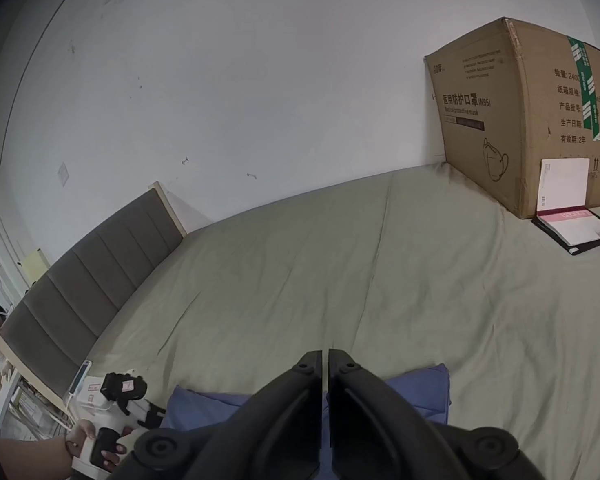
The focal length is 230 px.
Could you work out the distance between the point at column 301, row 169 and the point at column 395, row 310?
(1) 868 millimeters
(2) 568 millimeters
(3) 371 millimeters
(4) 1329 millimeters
(1)
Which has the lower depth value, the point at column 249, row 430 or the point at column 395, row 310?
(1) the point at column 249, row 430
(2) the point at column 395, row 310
(1)
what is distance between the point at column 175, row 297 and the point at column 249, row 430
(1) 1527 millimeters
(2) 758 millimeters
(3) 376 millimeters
(2)
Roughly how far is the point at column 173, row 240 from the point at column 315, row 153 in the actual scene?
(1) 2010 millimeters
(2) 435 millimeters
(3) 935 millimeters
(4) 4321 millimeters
(3)
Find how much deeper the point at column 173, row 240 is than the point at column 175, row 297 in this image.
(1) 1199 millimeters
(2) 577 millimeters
(2)
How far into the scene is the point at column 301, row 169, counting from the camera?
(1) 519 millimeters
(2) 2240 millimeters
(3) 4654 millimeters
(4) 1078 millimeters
(4)
